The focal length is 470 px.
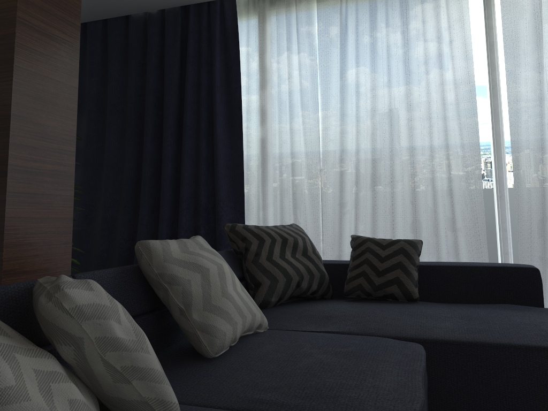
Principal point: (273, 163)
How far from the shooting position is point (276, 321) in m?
2.09

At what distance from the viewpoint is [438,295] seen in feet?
8.51

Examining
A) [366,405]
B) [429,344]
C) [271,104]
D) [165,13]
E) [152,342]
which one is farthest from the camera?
[165,13]

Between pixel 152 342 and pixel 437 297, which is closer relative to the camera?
pixel 152 342

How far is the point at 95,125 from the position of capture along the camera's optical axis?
163 inches

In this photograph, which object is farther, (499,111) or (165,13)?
(165,13)

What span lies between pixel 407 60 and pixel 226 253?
1.94 m

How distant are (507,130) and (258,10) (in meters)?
2.09

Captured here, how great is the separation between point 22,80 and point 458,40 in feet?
9.15

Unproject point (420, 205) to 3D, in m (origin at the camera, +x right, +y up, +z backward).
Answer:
(1.02, -0.30, -3.29)

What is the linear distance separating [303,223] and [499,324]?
5.83 ft

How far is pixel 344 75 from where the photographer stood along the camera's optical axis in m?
3.51

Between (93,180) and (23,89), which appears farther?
(93,180)

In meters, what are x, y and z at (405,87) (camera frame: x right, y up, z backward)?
(0.94, 0.54, -3.38)

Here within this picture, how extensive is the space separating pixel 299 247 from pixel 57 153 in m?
1.43

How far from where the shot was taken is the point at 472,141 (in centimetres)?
324

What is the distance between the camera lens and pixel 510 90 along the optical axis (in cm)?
315

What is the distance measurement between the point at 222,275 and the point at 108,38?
3.15 metres

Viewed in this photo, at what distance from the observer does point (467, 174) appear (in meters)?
3.21

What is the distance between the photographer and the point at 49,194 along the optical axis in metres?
2.53

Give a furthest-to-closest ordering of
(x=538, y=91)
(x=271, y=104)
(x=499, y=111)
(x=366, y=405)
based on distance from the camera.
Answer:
1. (x=271, y=104)
2. (x=499, y=111)
3. (x=538, y=91)
4. (x=366, y=405)

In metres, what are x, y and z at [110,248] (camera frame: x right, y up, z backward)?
(-1.37, -0.72, -3.97)

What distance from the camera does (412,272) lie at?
2.51 meters
